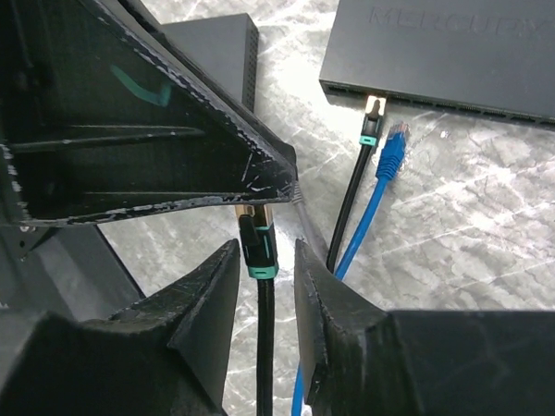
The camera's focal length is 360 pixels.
Question: Which sits in front relative to the camera, the dark grey flat network switch at pixel (447, 41) or the spot at (25, 238)?
Answer: the dark grey flat network switch at pixel (447, 41)

Question: Compute the depth of the marbled table at pixel (493, 217) in camera coordinates. Round it.
Answer: 23 cm

Question: I want to know how far the blue plug at pixel (393, 152) is from the camera. Round it.
Answer: 24 cm

Question: Which is closer to where the photo was taken from, the spot at (360, 177) or the spot at (222, 357)?
Answer: the spot at (222, 357)

Question: I need to know which is nearer the camera, the spot at (351, 19) or the spot at (351, 299).
Answer: the spot at (351, 299)

Question: So how far away from us is the spot at (457, 252) in this picture? Round it.
Answer: 24 cm

Question: Straight-line distance, the marbled table at pixel (493, 217) to the dark grey flat network switch at pixel (447, 41)? Round it.
Answer: 12 cm

Question: Estimate how far from the lens the spot at (141, 250) is. Round it.
Answer: 31 cm

